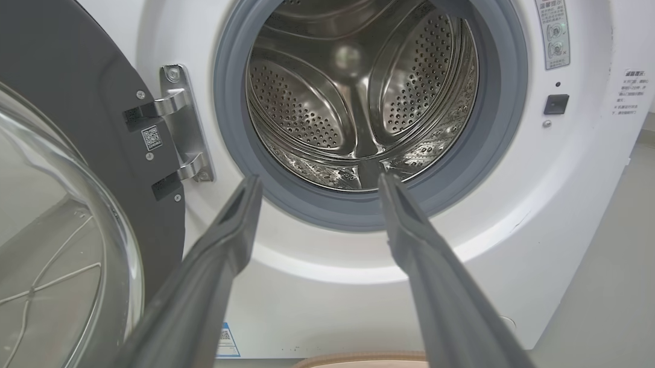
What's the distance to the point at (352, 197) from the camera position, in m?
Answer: Somewhere near 0.461 m.
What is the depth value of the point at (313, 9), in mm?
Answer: Approximately 595 mm.
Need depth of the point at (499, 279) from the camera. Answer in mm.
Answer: It's about 440 mm away.
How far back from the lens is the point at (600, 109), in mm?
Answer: 303 mm or so.
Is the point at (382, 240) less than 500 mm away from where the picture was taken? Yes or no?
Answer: Yes.
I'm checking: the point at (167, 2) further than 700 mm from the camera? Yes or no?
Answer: No.
